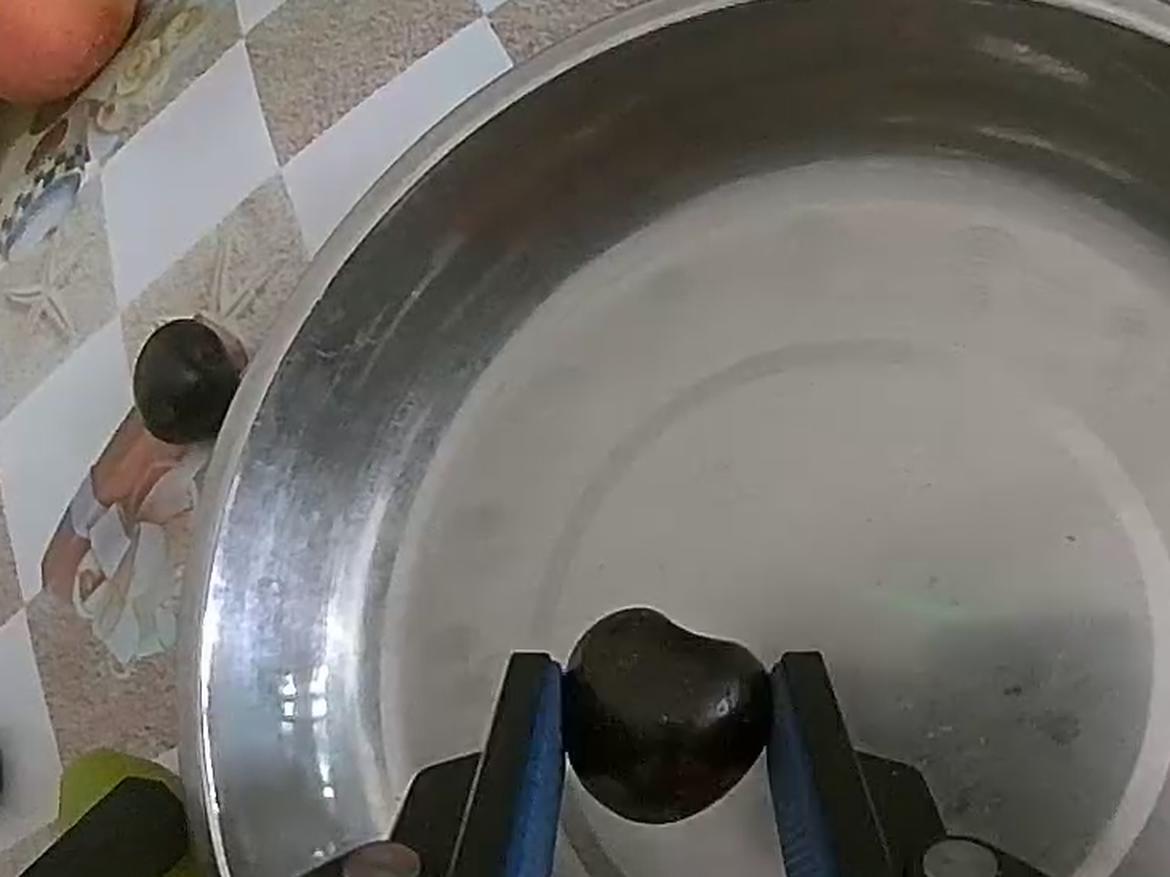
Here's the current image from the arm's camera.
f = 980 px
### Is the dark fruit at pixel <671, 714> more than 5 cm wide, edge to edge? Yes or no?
No

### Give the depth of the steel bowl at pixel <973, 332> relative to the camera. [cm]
16

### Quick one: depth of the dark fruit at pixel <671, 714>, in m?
0.11

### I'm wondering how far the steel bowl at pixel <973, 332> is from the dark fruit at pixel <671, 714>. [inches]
4

